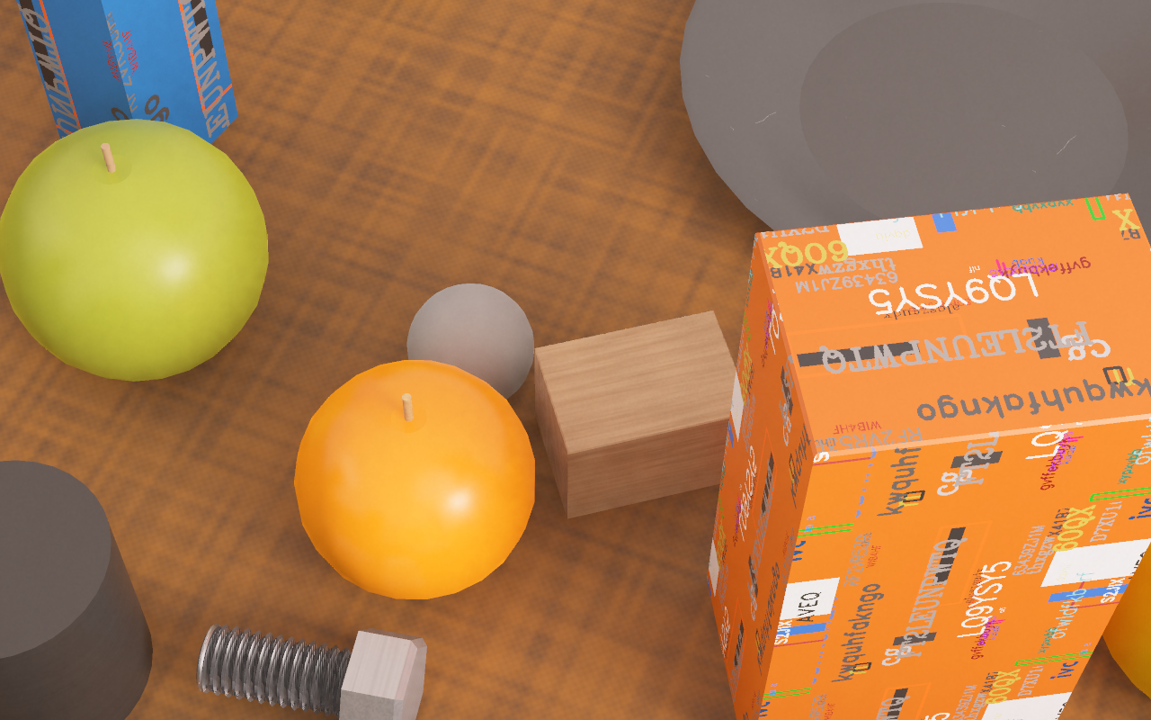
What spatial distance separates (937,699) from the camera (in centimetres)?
49.7

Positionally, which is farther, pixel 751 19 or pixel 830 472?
pixel 751 19

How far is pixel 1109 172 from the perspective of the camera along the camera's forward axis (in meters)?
0.645

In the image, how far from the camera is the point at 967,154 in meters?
0.649

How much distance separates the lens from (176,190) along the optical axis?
547 mm

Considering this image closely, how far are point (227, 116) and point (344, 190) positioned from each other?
0.052 m

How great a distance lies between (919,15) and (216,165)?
0.278 metres

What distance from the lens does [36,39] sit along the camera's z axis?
1.967 ft

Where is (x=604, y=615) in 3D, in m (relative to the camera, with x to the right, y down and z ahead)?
(0.009, 0.075, 0.547)

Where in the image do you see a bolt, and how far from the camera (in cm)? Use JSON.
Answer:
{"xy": [317, 672], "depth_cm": 51.1}

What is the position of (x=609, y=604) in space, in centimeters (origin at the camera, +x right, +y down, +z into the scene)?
(1.0, 7.2, 54.9)

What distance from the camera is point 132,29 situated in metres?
0.582

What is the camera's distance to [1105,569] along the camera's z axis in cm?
44.8

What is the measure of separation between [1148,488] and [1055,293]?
50 millimetres

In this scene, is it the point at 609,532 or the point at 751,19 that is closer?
the point at 609,532

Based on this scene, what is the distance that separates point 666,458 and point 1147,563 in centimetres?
14.1

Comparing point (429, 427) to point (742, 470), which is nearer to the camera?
point (742, 470)

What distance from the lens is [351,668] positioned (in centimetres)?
50.2
